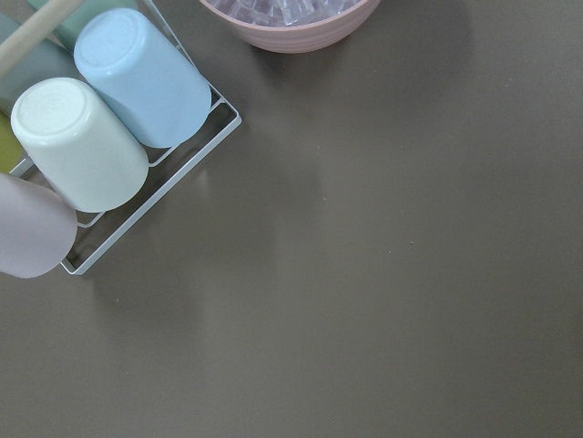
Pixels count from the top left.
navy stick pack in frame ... No.
depth of the spot at x=500, y=45 (m) ... 0.409
the pink bowl depth estimate (m) ... 0.366
